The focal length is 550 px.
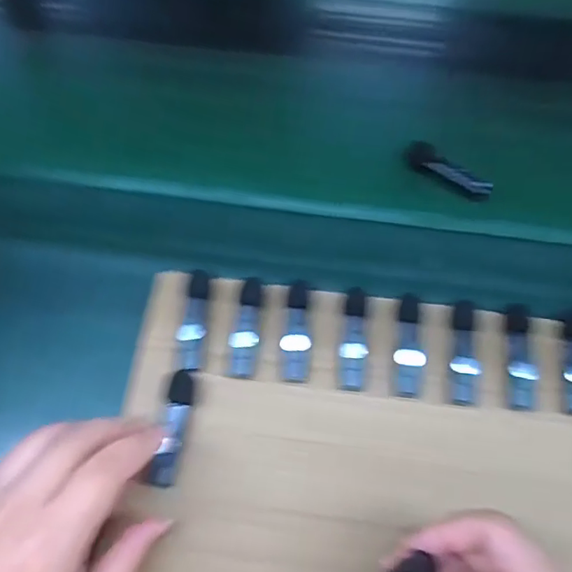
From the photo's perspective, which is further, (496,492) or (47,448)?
(496,492)

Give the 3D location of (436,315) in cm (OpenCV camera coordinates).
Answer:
(9.5, 1.8, 34.5)

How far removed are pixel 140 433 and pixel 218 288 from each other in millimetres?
111

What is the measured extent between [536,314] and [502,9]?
78.6 centimetres

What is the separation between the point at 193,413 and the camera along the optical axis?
32.4cm

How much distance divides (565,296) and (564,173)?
79.0 cm

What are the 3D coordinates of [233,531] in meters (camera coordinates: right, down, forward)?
(-0.029, 0.139, 0.309)

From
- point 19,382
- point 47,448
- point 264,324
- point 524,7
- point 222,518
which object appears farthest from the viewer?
point 524,7

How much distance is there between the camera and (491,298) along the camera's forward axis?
0.356m

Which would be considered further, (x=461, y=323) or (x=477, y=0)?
(x=477, y=0)

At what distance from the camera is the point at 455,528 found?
25.4cm

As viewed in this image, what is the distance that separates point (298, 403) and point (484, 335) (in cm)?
12.3

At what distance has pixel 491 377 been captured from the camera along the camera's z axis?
0.329 m

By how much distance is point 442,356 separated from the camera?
33.2cm

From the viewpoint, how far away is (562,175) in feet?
3.384

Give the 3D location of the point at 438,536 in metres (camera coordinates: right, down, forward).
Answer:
(0.072, 0.118, 0.258)

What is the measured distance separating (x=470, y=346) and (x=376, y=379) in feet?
0.202

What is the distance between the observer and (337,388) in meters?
0.333

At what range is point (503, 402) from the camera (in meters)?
0.328

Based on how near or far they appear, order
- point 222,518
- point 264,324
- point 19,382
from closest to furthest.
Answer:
1. point 222,518
2. point 264,324
3. point 19,382

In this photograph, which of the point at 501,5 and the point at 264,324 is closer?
the point at 264,324

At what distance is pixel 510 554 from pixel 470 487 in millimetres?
76

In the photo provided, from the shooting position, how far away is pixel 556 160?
102.7 cm
